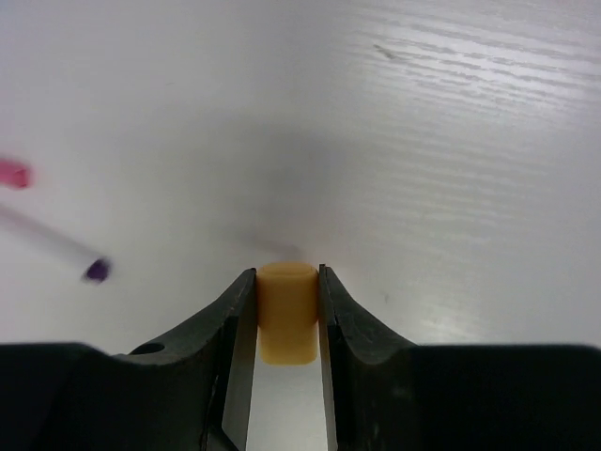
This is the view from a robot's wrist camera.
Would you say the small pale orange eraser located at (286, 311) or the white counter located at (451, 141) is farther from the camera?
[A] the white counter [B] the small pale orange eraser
[A] the white counter
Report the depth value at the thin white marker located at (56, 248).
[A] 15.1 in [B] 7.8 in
[B] 7.8 in
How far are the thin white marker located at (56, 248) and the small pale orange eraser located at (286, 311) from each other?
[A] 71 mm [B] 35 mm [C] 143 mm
[C] 143 mm
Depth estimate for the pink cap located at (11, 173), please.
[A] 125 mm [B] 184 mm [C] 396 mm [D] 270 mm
[B] 184 mm
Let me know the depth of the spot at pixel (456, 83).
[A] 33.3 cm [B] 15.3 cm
[B] 15.3 cm
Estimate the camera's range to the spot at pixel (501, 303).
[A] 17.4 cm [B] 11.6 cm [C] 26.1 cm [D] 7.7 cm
[A] 17.4 cm
